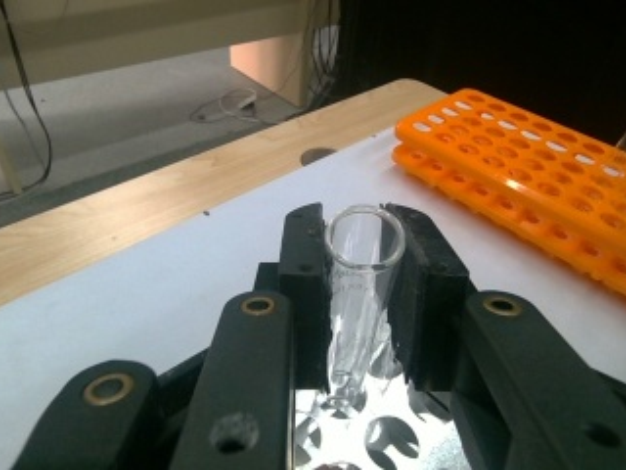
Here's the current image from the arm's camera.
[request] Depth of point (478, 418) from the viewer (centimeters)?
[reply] 7.0
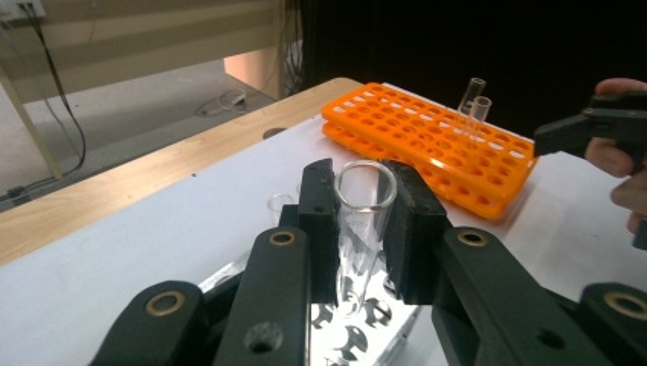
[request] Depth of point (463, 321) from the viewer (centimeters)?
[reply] 7.1
